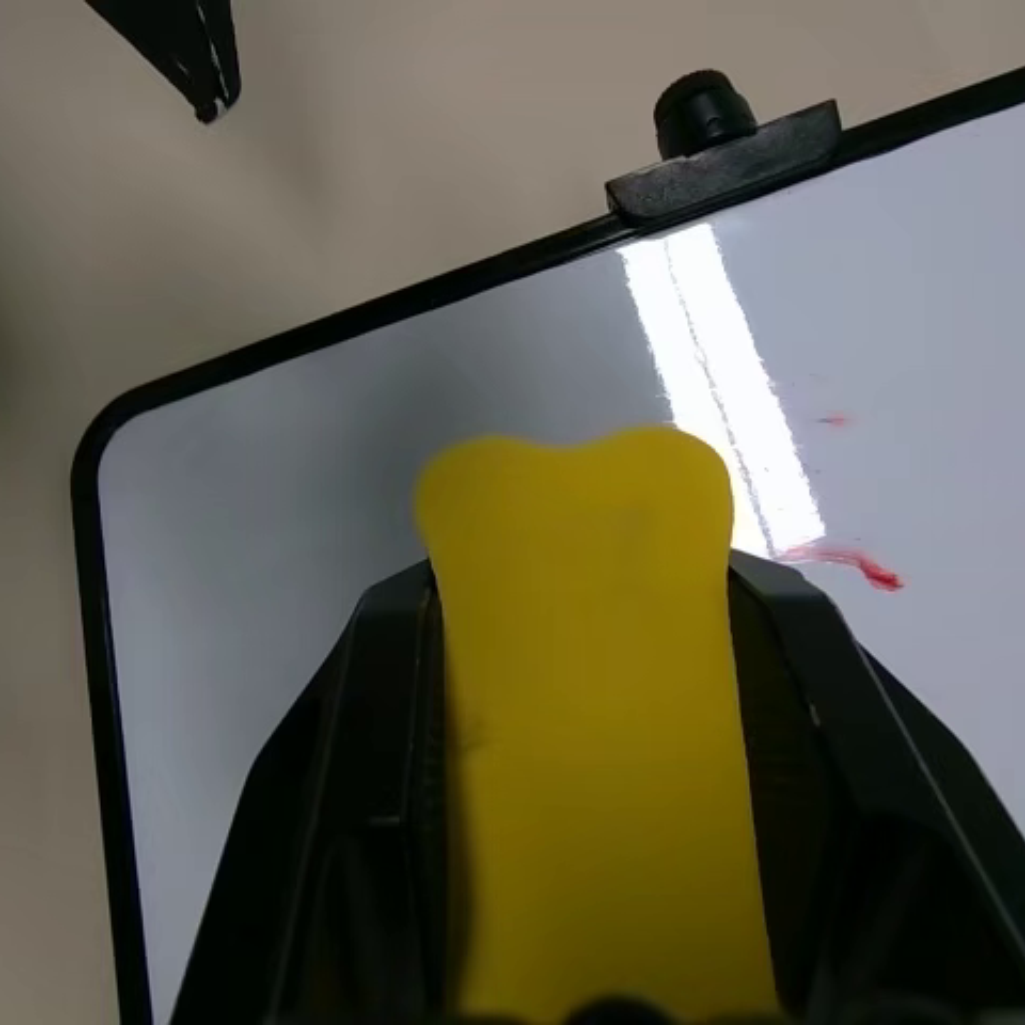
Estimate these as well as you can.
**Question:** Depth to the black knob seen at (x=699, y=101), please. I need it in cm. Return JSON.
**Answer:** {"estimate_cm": 11.9}

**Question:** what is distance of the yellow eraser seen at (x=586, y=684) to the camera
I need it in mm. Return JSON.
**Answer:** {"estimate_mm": 84}

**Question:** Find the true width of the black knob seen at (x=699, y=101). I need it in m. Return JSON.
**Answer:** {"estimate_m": 0.013}

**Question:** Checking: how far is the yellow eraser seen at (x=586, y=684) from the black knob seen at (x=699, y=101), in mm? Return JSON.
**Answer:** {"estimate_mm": 86}

